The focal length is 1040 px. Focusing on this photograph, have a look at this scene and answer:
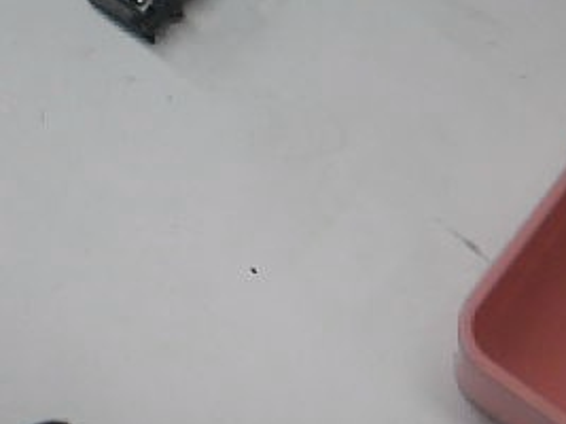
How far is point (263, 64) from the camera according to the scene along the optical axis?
1.360 feet

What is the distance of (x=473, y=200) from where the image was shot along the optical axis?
1.296ft

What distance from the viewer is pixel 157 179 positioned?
1.321ft

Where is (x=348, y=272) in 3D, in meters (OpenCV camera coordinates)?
(0.025, 0.023, 0.390)

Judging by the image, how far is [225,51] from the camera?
0.42 meters

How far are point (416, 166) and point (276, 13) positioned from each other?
0.277 ft

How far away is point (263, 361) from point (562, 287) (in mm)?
114

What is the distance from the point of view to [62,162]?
405 millimetres

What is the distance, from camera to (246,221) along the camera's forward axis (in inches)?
15.63

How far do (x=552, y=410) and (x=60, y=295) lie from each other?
194mm

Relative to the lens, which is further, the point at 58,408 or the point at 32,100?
the point at 32,100

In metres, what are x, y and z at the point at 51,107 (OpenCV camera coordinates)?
(-0.088, -0.040, 0.411)

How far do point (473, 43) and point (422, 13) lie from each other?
2.4cm

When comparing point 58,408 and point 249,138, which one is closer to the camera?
point 58,408

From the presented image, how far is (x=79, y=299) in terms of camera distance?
391 millimetres

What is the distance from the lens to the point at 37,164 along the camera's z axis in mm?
405

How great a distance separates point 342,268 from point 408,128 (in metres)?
0.06

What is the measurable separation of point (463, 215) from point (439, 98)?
0.159ft

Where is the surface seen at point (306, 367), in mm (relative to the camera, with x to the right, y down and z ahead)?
(9, 57, 381)

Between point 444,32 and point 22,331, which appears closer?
point 22,331

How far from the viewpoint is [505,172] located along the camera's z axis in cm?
39.7
